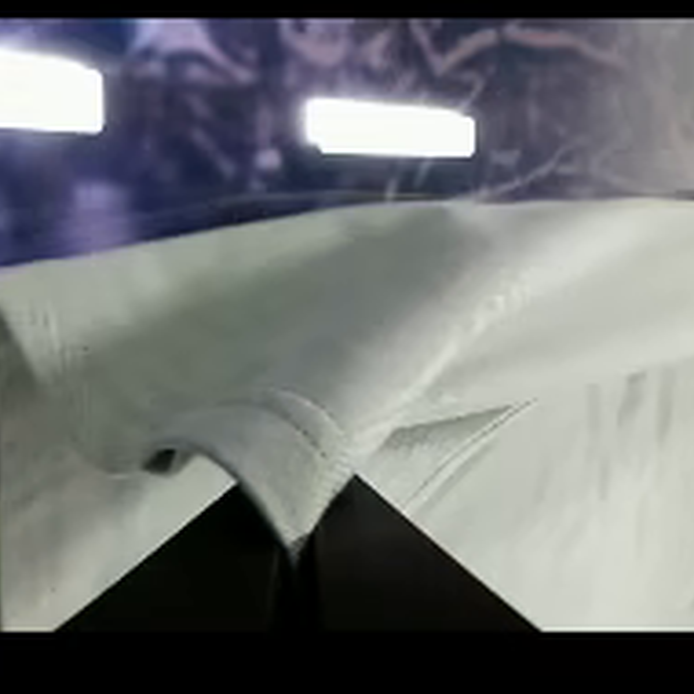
Operator: How far from the spot at column 191, row 275 is the spot at column 52, row 45? Give it in inches.
Robot: 2.4 inches
Operator: Does the spot at column 407, row 60 lie beyond 6 inches of the camera?
Robot: yes
Operator: Distance, the spot at column 491, row 199 to the spot at column 283, row 155? Give it in inches.
Robot: 4.4 inches
